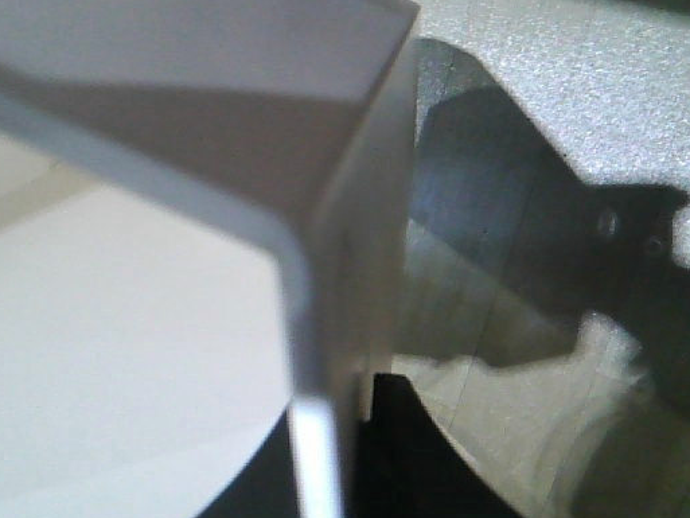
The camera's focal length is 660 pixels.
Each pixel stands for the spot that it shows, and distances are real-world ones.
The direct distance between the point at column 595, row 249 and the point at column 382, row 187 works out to 59.1 cm.
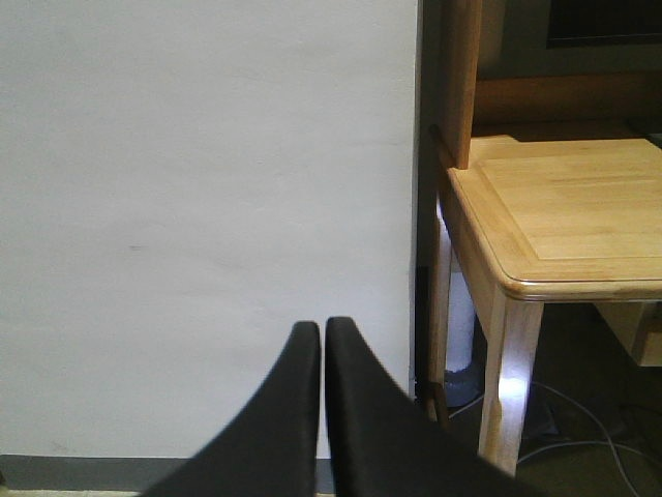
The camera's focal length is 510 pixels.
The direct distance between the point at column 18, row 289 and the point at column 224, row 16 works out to 60.1 cm.
